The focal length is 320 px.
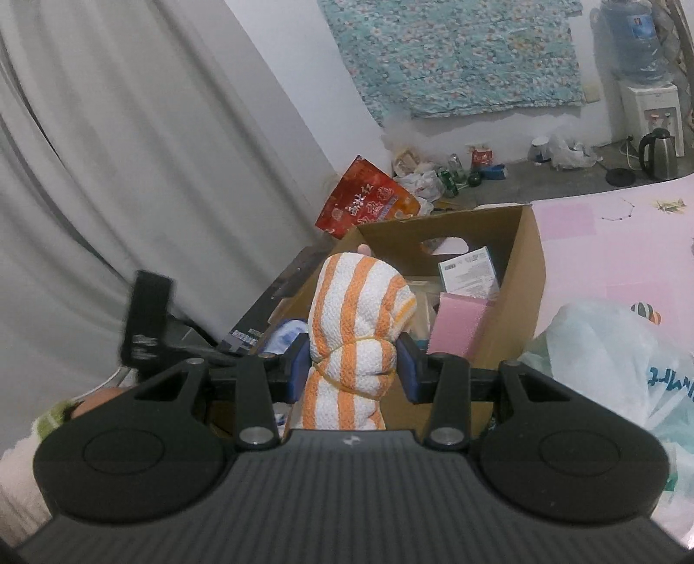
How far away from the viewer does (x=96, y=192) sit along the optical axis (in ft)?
3.586

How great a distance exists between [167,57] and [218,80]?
33.7 cm

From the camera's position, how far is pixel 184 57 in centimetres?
127.5

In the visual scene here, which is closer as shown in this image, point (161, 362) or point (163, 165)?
point (161, 362)

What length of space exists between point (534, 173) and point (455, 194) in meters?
0.482

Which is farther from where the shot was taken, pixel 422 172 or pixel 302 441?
pixel 422 172

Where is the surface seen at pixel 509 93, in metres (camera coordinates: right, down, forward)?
(0.762, -0.879, 1.283)

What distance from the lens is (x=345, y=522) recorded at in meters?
0.037

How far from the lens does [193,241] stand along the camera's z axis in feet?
4.718

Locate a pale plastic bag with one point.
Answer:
[607, 347]

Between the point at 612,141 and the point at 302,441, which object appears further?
the point at 612,141

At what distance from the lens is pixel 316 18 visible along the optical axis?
1463mm

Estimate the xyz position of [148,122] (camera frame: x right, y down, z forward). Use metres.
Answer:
(-1.001, -0.731, 1.222)

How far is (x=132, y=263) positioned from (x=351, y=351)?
1.550 metres

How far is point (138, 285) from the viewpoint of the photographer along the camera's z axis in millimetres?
205

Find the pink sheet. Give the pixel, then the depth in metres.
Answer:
(607, 243), 0.410 metres

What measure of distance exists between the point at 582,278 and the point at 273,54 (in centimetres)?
161.8

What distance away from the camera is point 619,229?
413 mm

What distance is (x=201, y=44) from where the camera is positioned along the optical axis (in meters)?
1.271
